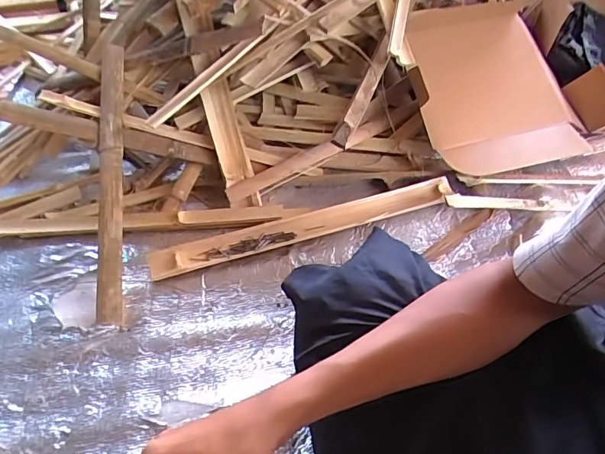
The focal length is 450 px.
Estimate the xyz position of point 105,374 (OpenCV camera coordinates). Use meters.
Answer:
(-0.270, 0.203, 0.622)

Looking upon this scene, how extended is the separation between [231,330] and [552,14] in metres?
0.832

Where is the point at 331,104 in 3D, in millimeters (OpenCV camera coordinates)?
(60, -249, 919)

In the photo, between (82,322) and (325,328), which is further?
(82,322)

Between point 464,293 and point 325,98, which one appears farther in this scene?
point 325,98

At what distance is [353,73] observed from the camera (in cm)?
99.5

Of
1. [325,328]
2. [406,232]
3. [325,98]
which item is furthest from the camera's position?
[325,98]

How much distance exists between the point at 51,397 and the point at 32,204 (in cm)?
39.3

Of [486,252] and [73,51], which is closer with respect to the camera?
[486,252]

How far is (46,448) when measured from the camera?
1.838ft

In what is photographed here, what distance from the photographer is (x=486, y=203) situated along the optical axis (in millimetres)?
715

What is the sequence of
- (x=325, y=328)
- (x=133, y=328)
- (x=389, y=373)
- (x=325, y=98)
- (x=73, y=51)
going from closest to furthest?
1. (x=389, y=373)
2. (x=325, y=328)
3. (x=133, y=328)
4. (x=325, y=98)
5. (x=73, y=51)

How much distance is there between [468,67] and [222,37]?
1.492 feet

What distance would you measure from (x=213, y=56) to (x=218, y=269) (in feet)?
1.276

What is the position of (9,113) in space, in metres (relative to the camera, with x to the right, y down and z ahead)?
(-0.475, -0.184, 0.734)

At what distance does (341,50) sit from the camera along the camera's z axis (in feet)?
2.891

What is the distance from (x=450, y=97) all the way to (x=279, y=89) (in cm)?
35.4

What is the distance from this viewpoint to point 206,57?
32.47 inches

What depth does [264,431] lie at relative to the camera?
34.7 centimetres

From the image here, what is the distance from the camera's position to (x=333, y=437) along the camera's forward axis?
433mm

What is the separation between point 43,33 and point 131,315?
960 millimetres

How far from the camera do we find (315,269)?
0.569 m

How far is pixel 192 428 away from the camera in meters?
0.353
